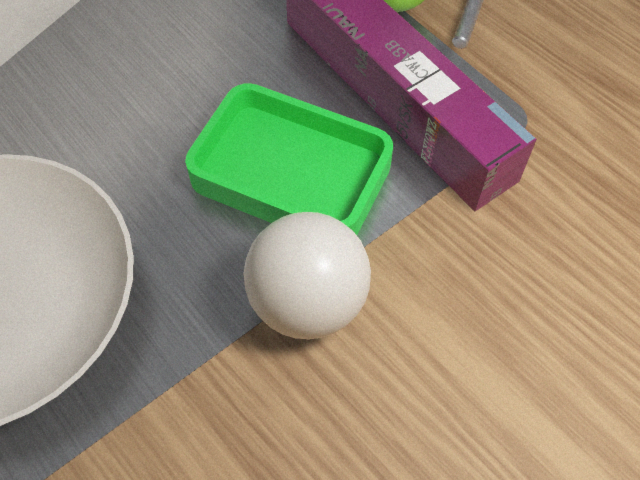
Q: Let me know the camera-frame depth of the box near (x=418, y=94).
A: approx. 450 millimeters
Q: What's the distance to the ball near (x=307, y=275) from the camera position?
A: approx. 368 millimeters
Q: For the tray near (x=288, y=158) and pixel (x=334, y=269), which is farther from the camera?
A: the tray near (x=288, y=158)
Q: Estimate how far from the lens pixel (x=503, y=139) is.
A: approx. 433 millimeters
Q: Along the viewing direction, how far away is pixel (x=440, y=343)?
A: approx. 419 millimeters
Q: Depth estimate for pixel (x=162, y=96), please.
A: approx. 506 millimeters
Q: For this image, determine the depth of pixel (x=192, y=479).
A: approx. 382 millimeters
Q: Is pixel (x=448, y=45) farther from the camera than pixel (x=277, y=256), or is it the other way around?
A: pixel (x=448, y=45)
